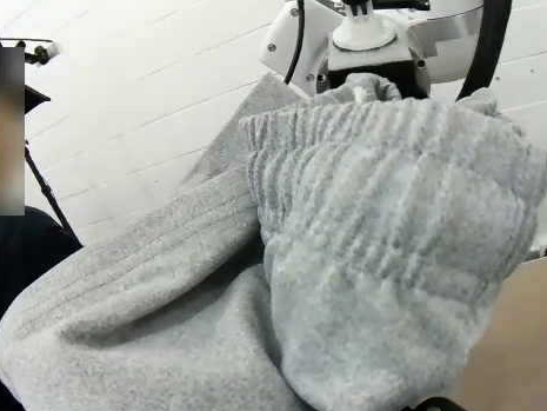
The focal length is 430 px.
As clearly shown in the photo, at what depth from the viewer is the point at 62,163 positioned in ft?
6.428

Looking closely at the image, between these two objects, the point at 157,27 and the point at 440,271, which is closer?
the point at 440,271

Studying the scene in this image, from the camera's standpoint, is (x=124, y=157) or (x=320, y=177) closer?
(x=320, y=177)

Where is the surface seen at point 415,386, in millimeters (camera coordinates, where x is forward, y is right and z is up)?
(82, 31, -39)

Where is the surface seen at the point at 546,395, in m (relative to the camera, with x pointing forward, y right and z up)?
(0.488, 0.403, -0.271)

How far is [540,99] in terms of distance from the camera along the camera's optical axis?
4.650ft

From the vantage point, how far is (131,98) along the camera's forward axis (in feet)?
5.713

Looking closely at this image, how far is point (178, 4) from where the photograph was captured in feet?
4.999

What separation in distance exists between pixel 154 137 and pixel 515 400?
168.1 centimetres

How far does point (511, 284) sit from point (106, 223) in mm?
1914

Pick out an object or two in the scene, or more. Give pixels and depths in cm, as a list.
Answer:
- ribbed waistband (374, 204): 9.2 cm

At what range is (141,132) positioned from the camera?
1.811m

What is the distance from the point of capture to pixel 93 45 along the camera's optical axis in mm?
1641

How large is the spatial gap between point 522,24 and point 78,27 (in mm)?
1806

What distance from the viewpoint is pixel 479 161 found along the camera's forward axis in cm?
8.4

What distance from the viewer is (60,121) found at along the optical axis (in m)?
1.843

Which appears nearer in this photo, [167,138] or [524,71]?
[524,71]
